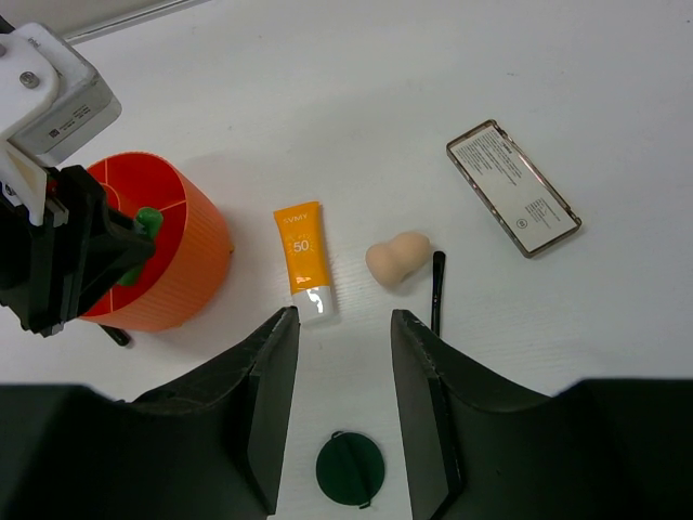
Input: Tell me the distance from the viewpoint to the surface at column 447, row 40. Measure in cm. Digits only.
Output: 45
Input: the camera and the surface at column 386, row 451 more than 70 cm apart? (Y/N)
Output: N
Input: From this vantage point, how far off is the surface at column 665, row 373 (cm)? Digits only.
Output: 30
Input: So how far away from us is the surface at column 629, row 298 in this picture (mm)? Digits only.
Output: 325
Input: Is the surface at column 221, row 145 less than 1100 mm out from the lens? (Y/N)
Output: Y
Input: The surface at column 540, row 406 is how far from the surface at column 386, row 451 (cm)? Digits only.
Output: 32
